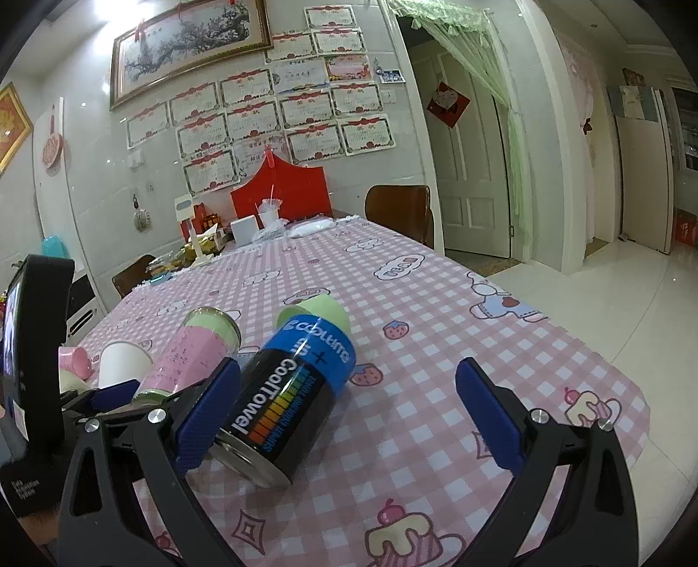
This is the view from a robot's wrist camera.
Estimate the distance that separates the spot at (311, 339) and the red stand at pixel (284, 192).
1. 378.4 cm
2. 730.8 cm
3. 101.4 cm
4. 195.9 cm

3

Between the red stand at pixel (284, 192) and the spot at (253, 472), which is further from where the shot was taken?
1. the red stand at pixel (284, 192)
2. the spot at (253, 472)

1

Depth estimate for the spot at (556, 346), please.
1. 17.9 cm
2. 8.4 cm
3. 3.9 cm

1

quick q: the spot at (376, 124) under 200 cm from the cam?
1. Yes
2. No

1

For this image, determine the depth of the spot at (311, 339).
1. 32.3 cm
2. 9.8 cm
3. 17.8 cm
4. 5.4 cm

3

Guess how far the spot at (155, 284) is from the lens.
1. 108.3 cm
2. 44.6 cm
3. 69.5 cm
4. 28.6 cm

3

What's the 3D distance the spot at (376, 124) to the spot at (556, 346)?
1. 272.8 cm
2. 140.4 cm

2

